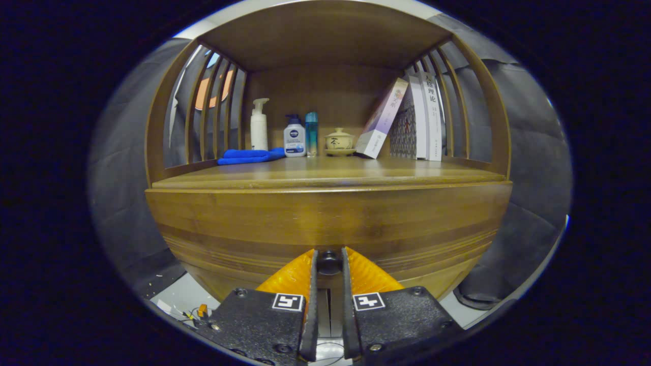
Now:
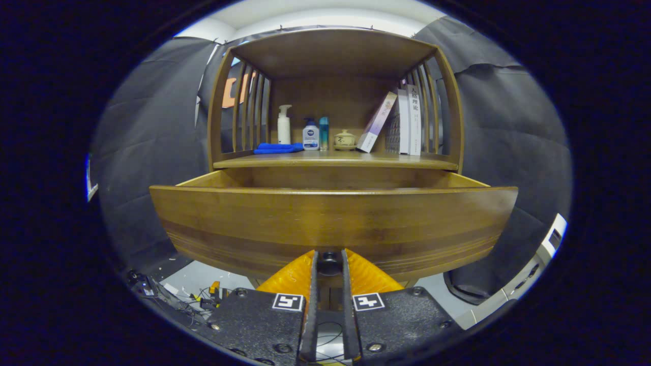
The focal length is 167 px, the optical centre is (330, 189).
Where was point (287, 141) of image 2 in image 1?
[262, 146]
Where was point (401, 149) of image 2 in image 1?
[417, 153]
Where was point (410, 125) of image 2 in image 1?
[428, 121]
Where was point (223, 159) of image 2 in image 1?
[171, 175]
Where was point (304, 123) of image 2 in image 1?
[285, 121]
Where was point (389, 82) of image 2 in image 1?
[392, 72]
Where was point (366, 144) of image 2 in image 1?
[372, 147]
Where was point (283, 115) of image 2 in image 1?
[257, 111]
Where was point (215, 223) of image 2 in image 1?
moved
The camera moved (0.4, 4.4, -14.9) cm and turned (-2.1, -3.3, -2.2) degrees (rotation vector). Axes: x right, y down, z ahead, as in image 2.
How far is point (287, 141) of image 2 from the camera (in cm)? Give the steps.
Same point in image 1: (262, 146)
Lens distortion: too large to triangulate
Depth ≈ 55.9 cm
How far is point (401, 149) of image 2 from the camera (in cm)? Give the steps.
Same point in image 1: (417, 153)
Lens distortion: too large to triangulate
Depth ≈ 46.4 cm
